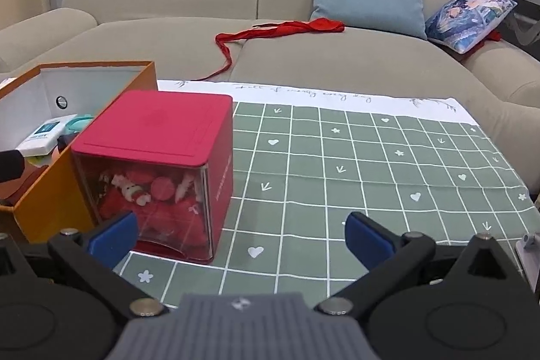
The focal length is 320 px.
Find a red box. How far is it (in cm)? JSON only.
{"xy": [155, 155], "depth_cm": 22.5}
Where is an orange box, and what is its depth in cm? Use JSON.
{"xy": [0, 120], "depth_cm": 35.1}
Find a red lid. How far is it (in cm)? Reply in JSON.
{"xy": [148, 126], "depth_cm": 25.9}
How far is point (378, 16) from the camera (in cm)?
99.0
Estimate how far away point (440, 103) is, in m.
0.570
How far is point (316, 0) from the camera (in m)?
1.049
